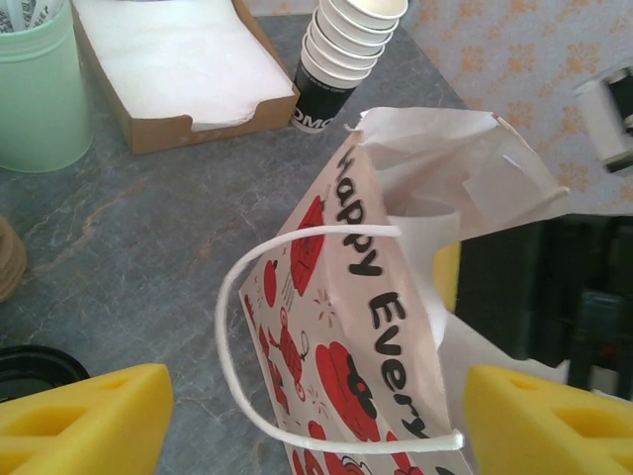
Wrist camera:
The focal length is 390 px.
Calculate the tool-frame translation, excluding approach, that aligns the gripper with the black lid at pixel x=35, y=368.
left by 201 mm / down by 132 mm
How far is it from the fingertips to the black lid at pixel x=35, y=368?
276 mm
